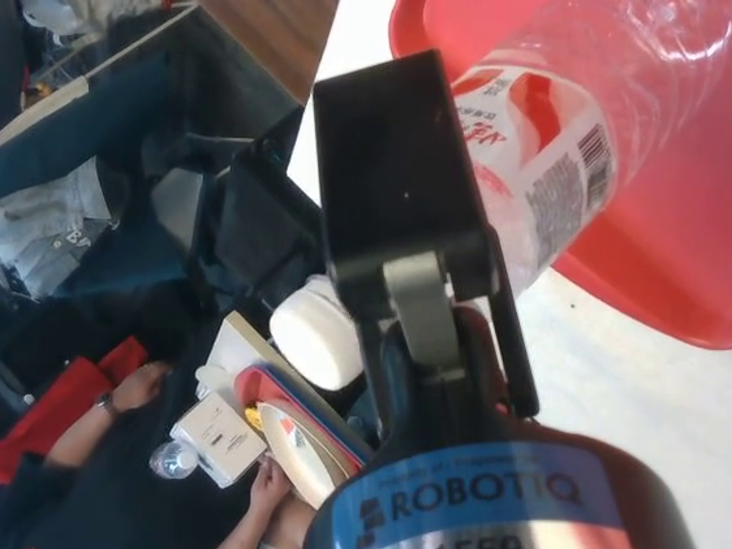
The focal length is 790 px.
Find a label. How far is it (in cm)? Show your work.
Pixel: (534, 126)
Opposite edges: (486, 67), (592, 217)
Size in pixels = sqrt((592 - 486)**2 + (217 - 67)**2) = 184 px
Actual size ~ 6.4 cm
Distance = focal length * actual size / size in pixels = 790 * 6.4 / 184 = 27.5 cm
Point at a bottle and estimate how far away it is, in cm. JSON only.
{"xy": [567, 109], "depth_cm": 25.8}
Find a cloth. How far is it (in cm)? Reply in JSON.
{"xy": [84, 380], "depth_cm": 229.9}
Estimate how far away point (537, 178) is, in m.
0.249
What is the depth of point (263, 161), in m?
1.443
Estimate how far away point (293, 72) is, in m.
0.622
